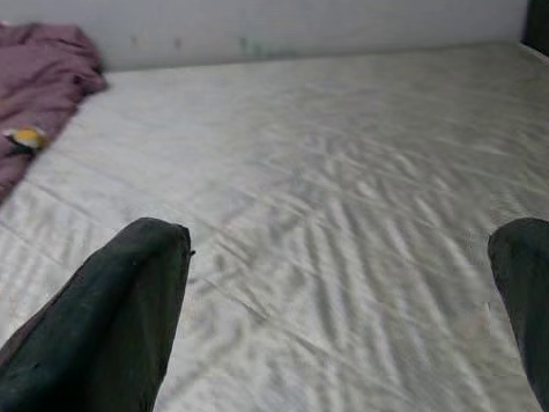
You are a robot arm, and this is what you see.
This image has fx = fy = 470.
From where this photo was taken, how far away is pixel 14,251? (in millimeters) Somewhere near 706 millimeters.
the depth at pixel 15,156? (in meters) Around 0.907 meters.
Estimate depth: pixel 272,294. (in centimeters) About 59.3 centimeters.
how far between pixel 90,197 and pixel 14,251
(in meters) Somewhere around 0.147 meters.
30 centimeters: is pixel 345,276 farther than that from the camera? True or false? True
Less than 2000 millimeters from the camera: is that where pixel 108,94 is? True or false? True
